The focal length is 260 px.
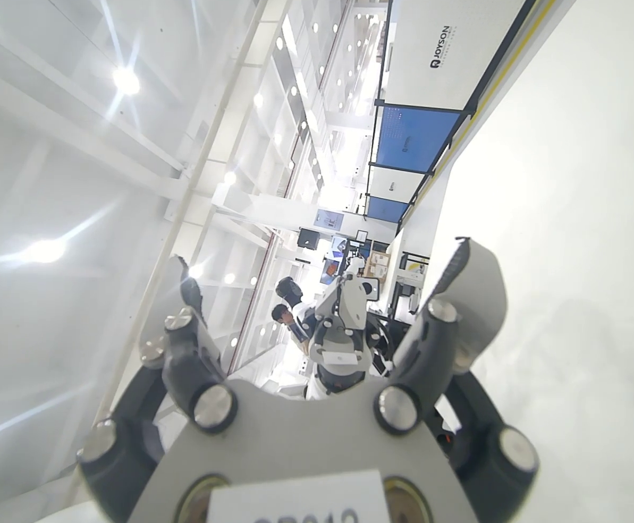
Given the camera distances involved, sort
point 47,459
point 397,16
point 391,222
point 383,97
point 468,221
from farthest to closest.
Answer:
point 391,222, point 47,459, point 383,97, point 397,16, point 468,221

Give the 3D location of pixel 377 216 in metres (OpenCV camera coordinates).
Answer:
(1.698, -1.272, 6.547)

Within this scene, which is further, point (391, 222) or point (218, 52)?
point (391, 222)

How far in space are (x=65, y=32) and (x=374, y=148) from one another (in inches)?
169.14

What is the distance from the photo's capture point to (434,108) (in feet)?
9.275

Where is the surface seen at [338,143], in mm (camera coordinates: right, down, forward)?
(614, -3252, 6324)

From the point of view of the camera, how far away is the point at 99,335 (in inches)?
160.26

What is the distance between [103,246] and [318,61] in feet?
20.345

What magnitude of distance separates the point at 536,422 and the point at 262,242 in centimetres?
677.5

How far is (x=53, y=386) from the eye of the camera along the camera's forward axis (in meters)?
3.682

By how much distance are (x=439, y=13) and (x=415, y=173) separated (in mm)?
2463

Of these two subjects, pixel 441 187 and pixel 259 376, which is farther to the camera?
pixel 259 376

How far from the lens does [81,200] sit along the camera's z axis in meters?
3.271

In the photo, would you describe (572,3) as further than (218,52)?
No

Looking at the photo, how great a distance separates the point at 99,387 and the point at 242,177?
4960 millimetres

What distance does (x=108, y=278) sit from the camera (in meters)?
3.928

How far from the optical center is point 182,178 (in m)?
4.599

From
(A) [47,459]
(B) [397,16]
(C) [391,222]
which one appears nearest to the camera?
(B) [397,16]

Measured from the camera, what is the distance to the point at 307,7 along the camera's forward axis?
15.728 feet

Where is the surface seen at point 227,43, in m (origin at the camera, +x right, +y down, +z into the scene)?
(-1.836, -4.492, 4.519)

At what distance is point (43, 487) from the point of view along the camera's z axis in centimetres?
385.9

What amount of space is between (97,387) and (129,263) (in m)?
2.292

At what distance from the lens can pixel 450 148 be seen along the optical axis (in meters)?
3.339
